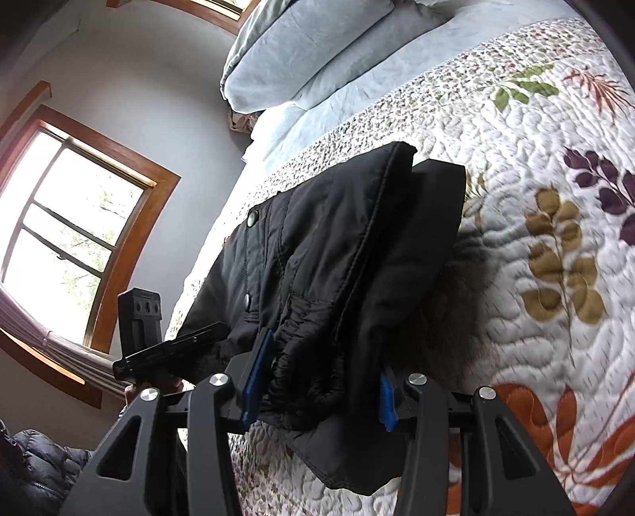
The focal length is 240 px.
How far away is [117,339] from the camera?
45.49 inches

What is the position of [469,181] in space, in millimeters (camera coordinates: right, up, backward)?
(138, 80, -179)

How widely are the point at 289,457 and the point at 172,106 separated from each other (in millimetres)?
2406

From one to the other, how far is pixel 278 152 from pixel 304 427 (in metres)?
0.917

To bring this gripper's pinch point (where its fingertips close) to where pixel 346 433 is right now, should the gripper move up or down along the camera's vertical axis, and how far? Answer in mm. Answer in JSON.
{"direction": "down", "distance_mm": 43}

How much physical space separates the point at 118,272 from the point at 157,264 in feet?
0.981

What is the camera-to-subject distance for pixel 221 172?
1.804 metres

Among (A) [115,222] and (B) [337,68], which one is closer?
(B) [337,68]

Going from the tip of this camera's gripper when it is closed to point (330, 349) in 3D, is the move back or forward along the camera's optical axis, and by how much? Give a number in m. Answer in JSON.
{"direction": "back", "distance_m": 0.022}

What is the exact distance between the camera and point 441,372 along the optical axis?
13.6 centimetres

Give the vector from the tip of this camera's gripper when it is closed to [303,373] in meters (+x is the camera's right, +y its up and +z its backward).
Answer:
(-0.007, -0.011, 0.024)

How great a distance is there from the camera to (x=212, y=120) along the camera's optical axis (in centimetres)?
175.1

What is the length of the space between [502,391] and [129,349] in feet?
1.066

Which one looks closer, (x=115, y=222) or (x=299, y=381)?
(x=299, y=381)

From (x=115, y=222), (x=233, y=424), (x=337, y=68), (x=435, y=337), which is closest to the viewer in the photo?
(x=233, y=424)

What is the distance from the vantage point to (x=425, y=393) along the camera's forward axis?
0.219ft

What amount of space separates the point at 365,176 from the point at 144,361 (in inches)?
10.11

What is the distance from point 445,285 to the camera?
0.163 m

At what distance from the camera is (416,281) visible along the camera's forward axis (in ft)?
0.360

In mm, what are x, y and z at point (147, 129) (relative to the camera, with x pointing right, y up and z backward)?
(-1366, 1135, -1356)

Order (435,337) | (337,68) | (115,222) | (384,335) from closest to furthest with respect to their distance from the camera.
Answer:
(384,335) → (435,337) → (337,68) → (115,222)

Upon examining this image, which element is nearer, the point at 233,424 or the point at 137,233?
the point at 233,424

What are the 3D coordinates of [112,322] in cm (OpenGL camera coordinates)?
(-134.7, -34.1, -115.9)

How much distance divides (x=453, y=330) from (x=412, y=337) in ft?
0.108

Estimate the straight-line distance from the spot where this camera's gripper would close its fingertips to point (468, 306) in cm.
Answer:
10.3

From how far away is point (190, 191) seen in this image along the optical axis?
5.304 feet

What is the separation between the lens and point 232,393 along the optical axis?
0.236 feet
